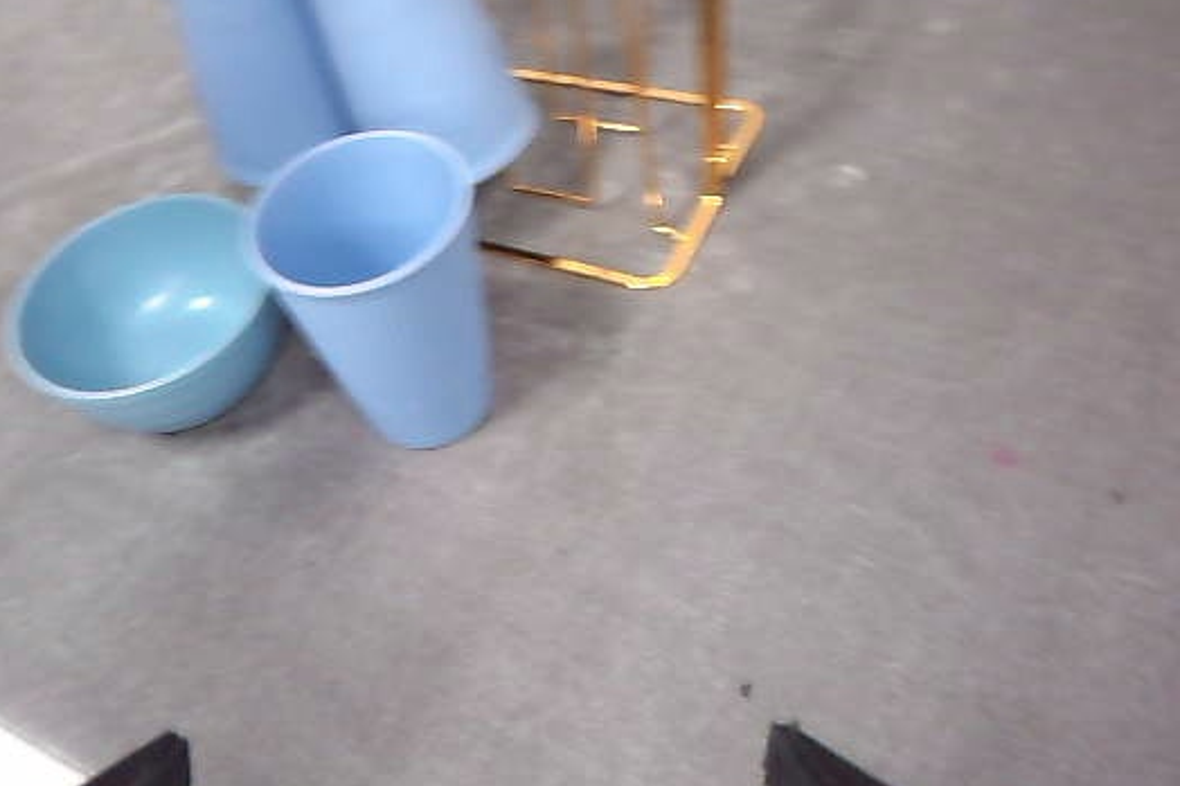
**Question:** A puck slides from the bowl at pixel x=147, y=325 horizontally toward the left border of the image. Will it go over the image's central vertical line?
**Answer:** no

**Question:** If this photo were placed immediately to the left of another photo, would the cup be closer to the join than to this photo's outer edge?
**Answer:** no

